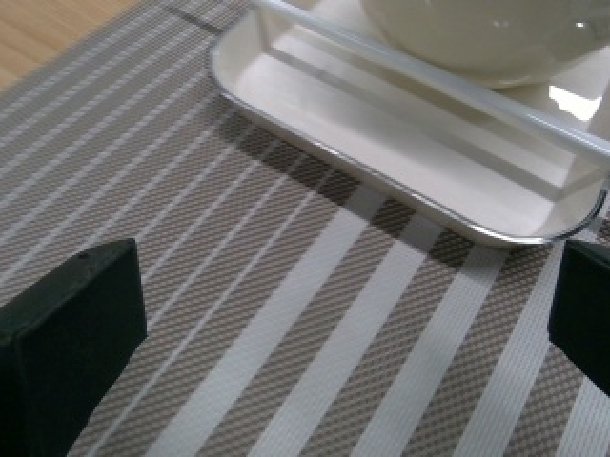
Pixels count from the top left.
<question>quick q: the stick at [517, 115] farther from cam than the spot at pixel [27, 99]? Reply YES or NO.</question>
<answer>NO.</answer>
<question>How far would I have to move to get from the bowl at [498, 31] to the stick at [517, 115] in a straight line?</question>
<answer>2.8 cm.</answer>
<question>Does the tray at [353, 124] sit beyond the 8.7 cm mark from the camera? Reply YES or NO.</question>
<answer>YES.</answer>
